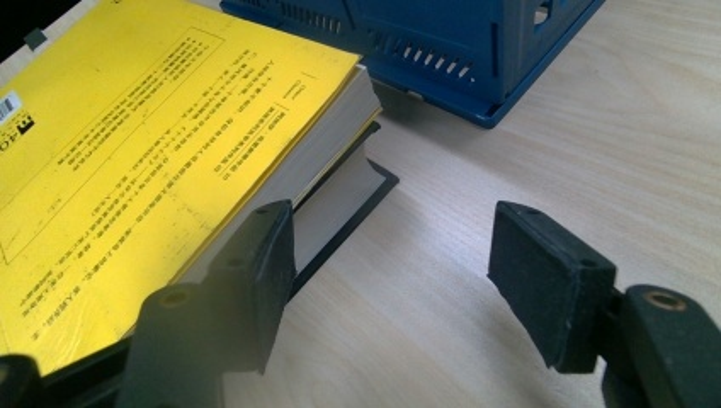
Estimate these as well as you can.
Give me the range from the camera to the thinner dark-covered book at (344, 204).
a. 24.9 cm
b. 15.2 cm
b

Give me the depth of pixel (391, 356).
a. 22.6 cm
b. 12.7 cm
b

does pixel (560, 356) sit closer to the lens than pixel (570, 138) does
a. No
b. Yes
b

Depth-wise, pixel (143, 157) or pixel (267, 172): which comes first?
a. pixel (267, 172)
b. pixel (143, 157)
a

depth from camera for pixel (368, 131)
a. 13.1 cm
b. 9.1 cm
a

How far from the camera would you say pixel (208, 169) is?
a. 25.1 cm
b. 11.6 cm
b

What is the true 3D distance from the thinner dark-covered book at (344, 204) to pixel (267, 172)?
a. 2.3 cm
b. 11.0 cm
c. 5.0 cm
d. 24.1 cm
c

